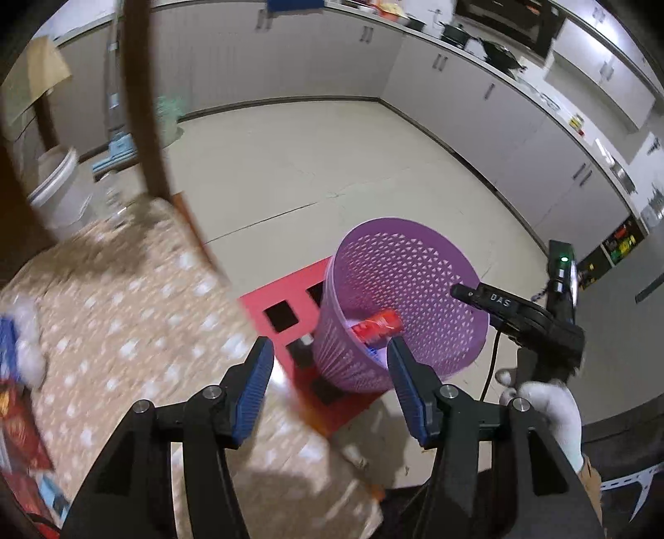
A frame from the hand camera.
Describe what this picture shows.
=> A wide-angle view of a kitchen shows a purple perforated basket on a red stool with square holes, a patterned cloth-covered surface to the left, gray cabinets behind, and black gripper jaws in the foreground.
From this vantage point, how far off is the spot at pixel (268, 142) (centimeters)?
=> 106.8
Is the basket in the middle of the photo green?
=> No, it's purple.
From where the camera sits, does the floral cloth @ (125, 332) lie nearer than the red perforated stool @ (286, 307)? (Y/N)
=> Y.
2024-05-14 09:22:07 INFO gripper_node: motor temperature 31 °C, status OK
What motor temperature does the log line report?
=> 31 °C
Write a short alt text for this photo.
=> Black gripper jaws near a purple basket in a kitchen with gray cabinets.
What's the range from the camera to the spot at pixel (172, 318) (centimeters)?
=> 17.6
